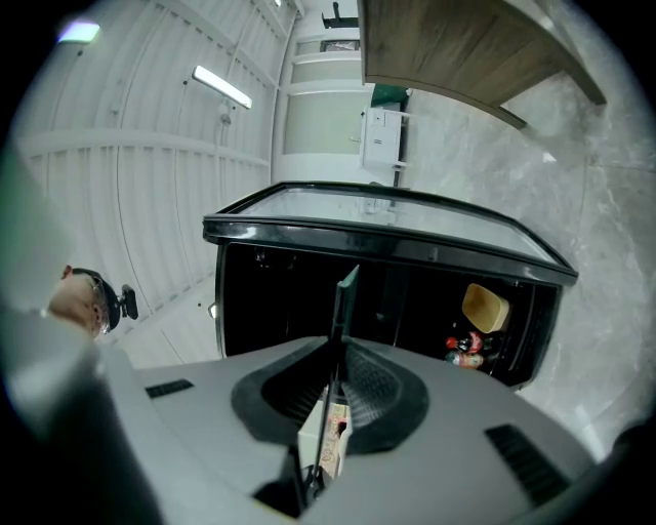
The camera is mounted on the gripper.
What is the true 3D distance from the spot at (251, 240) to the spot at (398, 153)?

2.90 m

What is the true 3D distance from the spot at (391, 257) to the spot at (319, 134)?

3.57 m

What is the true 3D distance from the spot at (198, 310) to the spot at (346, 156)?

3.76 m

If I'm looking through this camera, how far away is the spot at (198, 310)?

1.87 m

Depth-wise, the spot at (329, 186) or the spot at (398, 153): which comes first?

the spot at (329, 186)

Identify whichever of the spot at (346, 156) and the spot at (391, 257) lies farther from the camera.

the spot at (346, 156)

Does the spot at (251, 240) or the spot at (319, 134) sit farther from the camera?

the spot at (319, 134)

